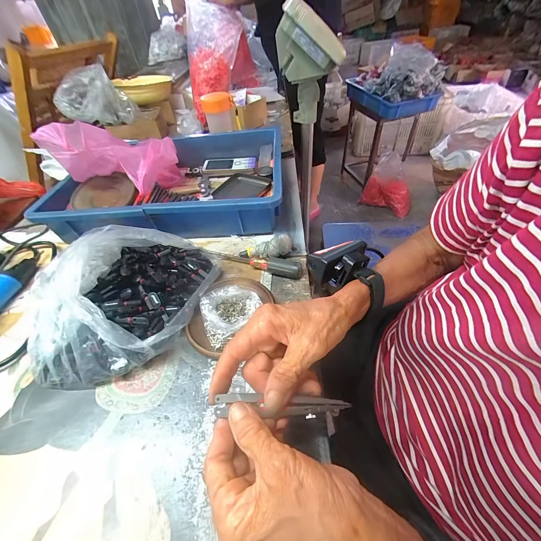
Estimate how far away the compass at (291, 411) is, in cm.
19.7
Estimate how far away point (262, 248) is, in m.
0.400
